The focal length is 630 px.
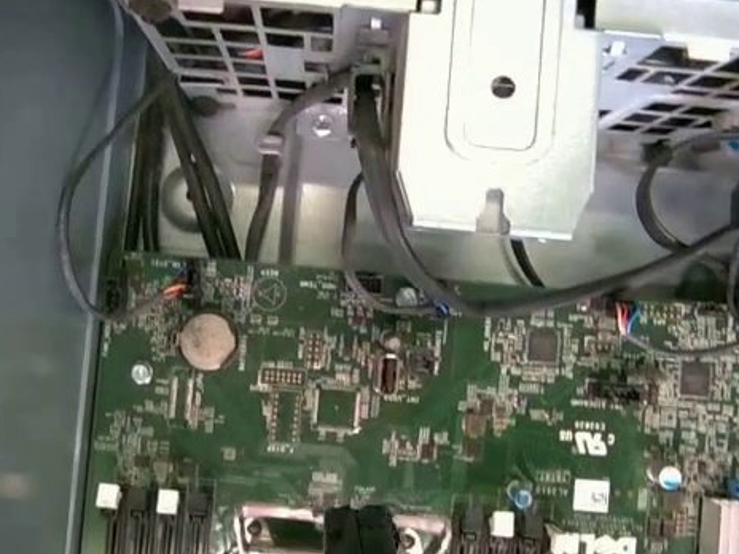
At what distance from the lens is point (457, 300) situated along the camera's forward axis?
0.675 feet

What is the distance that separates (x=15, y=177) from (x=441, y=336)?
0.493 ft

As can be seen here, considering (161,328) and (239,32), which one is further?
(161,328)

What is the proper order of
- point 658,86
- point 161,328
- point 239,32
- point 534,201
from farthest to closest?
1. point 161,328
2. point 658,86
3. point 239,32
4. point 534,201

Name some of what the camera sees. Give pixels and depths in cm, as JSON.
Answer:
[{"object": "green motherboard", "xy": [338, 406], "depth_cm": 23.2}]

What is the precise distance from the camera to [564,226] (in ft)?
0.515

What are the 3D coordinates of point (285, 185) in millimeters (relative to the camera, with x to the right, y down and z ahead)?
(-33, -36, 246)

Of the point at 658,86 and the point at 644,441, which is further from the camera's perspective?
the point at 644,441

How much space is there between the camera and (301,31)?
17.4cm

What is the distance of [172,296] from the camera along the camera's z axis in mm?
226

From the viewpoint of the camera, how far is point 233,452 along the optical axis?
22.8 centimetres

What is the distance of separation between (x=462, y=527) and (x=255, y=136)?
16.4cm

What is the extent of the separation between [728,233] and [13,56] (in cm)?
22.6

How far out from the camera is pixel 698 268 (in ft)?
0.843

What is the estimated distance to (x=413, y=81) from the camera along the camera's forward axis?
154mm

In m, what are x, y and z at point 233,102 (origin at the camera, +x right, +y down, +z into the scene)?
(-0.054, -0.069, 0.245)

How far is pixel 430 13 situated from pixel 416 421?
141 mm

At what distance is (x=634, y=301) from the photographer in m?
0.244
